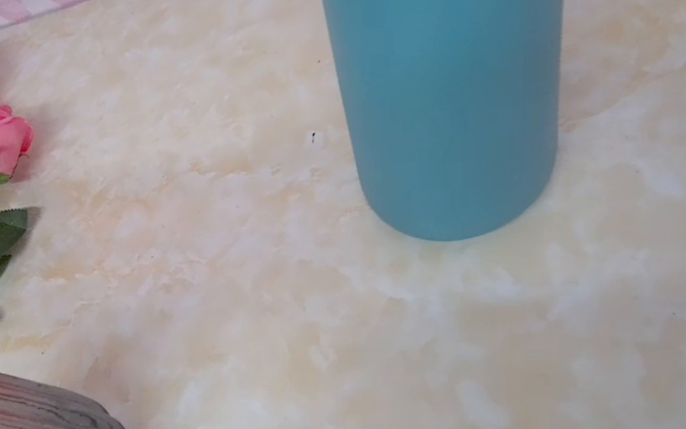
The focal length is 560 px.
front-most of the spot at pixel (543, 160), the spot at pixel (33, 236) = the spot at pixel (543, 160)
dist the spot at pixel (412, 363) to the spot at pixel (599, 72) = 18.6 cm
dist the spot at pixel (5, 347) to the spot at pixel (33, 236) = 8.7 cm
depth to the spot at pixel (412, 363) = 28.8 cm
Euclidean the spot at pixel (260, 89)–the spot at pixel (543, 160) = 20.5 cm
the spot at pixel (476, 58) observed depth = 23.0 cm
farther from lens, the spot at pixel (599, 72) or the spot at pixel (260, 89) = the spot at pixel (260, 89)
